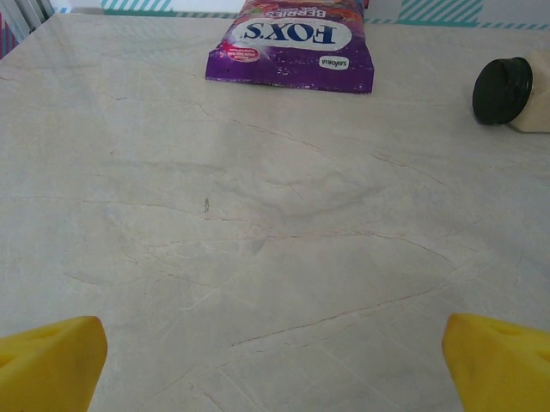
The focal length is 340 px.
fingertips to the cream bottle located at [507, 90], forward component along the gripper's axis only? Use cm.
The cream bottle located at [507, 90] is 16.6 centimeters ahead.
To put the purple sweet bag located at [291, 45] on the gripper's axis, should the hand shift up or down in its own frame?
In the gripper frame, the vertical direction toward the purple sweet bag located at [291, 45] is up.
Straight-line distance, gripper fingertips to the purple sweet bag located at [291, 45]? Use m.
approx 0.249 meters
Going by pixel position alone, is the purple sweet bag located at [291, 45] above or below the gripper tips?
In the frame, the purple sweet bag located at [291, 45] is above the gripper tips.
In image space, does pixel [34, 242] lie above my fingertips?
Yes.
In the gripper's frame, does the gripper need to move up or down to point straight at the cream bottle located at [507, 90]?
In the gripper's own frame, pointing straight at the cream bottle located at [507, 90] requires the gripper to move up.
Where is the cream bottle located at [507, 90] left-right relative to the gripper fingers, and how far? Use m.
About 0.158 meters right.
